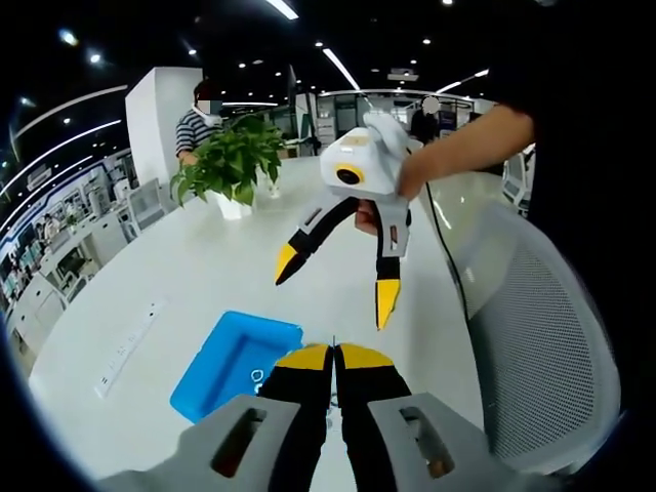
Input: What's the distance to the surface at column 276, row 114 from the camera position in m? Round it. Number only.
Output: 5.0
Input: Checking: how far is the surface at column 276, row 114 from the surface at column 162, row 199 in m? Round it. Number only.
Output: 4.3
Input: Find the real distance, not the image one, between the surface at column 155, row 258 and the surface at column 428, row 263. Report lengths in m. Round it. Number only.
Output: 0.8
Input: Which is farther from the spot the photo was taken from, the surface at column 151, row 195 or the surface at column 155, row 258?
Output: surface at column 151, row 195
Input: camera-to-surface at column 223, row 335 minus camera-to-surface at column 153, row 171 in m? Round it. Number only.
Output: -1.9
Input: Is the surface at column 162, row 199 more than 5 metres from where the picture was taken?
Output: No.
